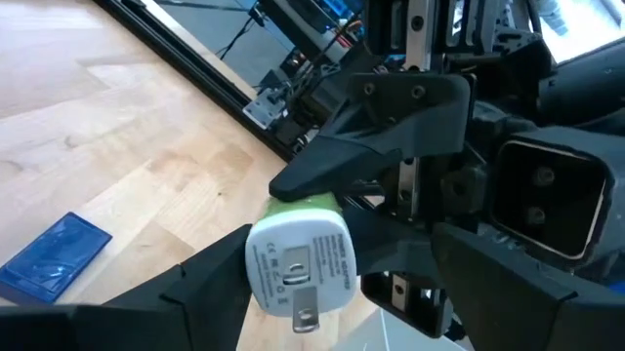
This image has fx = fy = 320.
Query: Would the gripper have to move left or right to meet the flat blue rectangle?
Result: Left.
Query: Forward distance along the approach axis, fingertips to the flat blue rectangle?
Result: Approx. 7.7 cm.
